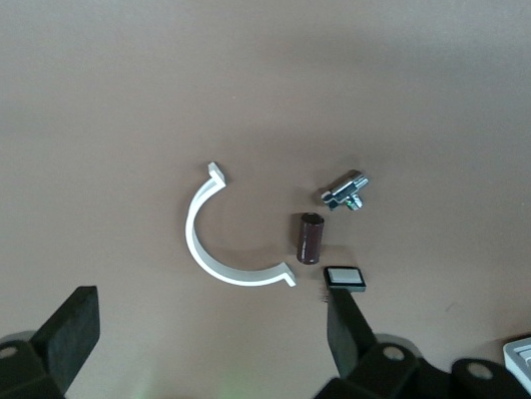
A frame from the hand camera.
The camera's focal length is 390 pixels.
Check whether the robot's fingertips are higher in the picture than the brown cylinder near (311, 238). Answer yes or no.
no

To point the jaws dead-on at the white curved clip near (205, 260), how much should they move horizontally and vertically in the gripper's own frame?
left 3.2 cm, then down 9.4 cm

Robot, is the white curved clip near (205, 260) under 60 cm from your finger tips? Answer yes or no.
yes

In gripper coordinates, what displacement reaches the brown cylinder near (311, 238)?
right 10.2 cm, then down 6.0 cm, then forward 31.8 cm

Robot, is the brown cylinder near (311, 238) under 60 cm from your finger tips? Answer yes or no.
yes

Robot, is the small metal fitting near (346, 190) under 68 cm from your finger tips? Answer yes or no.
yes

